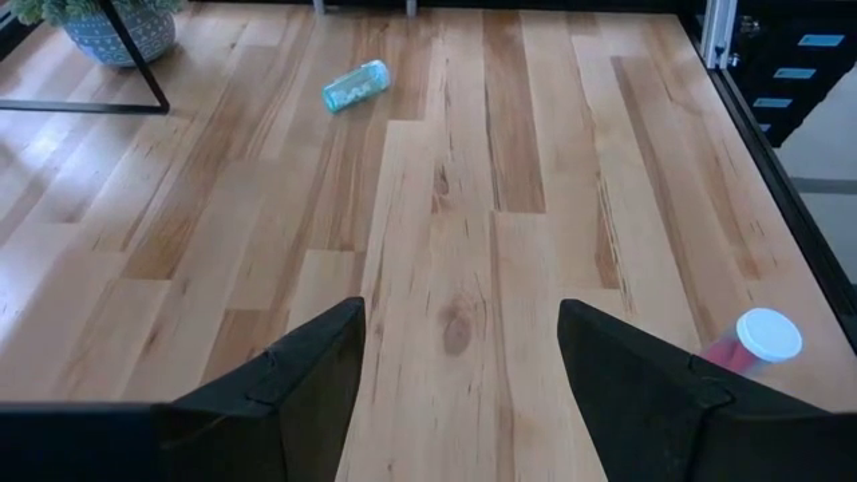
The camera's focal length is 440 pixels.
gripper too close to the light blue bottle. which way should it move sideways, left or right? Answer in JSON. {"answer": "right"}
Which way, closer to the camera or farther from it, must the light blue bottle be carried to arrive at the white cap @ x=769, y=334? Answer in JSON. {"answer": "closer"}
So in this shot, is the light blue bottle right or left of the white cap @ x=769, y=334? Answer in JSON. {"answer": "left"}
